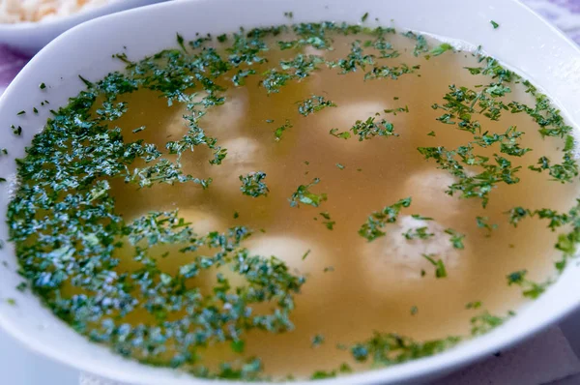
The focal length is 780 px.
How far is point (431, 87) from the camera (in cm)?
30.3
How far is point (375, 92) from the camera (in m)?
0.304
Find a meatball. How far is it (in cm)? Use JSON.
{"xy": [413, 251], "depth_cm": 23.8}
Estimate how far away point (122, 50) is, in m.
0.313
